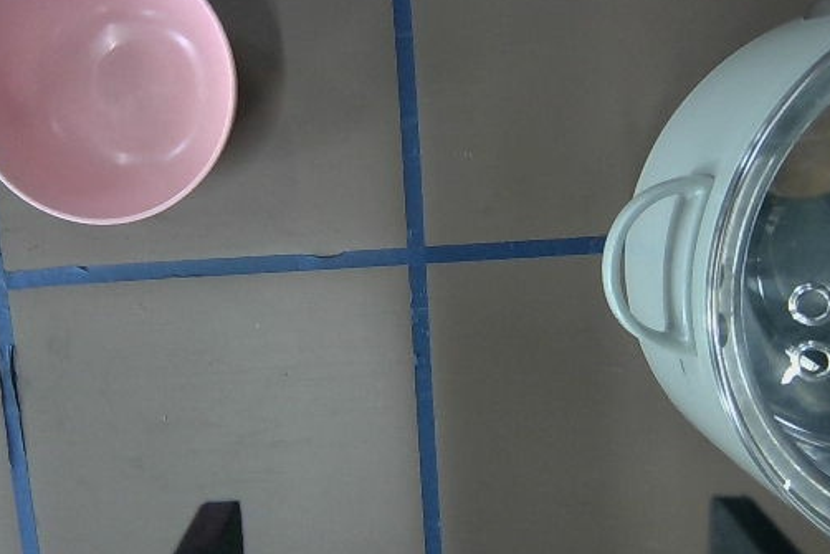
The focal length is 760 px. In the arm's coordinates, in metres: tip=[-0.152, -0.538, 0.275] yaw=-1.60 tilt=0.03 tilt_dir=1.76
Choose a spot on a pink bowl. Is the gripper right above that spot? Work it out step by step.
Pink bowl: pixel (100, 83)
Going straight down, the gripper lands at: (445, 290)
Error right in the image ≈ -0.187 m
Error up in the image ≈ 0.117 m
Image right, in the arm's axes = (cos(yaw), sin(yaw)) = (cos(-1.60), sin(-1.60)) = (-0.029, -1.000)
Image up, in the arm's axes = (-sin(yaw), cos(yaw)) = (1.000, -0.029)
Move = error right × image right + error up × image up = -0.187 × (-0.029, -1.000) + 0.117 × (1.000, -0.029) = (0.122, 0.184) m
Target = tip + move = (-0.152, -0.538) + (0.122, 0.184) = (-0.030, -0.354) m
Distance to move = √(0.122² + 0.184²) = 0.221 m
Lined up (within 0.02 m)? 0.221 ≥ 0.02, so no
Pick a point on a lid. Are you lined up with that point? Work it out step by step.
Lid: pixel (824, 263)
Going straight down, the gripper lands at: (445, 290)
Error right in the image ≈ 0.192 m
Error up in the image ≈ 0.020 m
Image right, in the arm's axes = (cos(yaw), sin(yaw)) = (cos(-1.60), sin(-1.60)) = (-0.029, -1.000)
Image up, in the arm's axes = (-sin(yaw), cos(yaw)) = (1.000, -0.029)
Move = error right × image right + error up × image up = 0.192 × (-0.029, -1.000) + 0.020 × (1.000, -0.029) = (0.014, -0.193) m
Target = tip + move = (-0.152, -0.538) + (0.014, -0.193) = (-0.138, -0.731) m
Distance to move = √(0.014² + (-0.193)²) = 0.194 m
Lined up (within 0.02 m)? 0.194 ≥ 0.02, so no
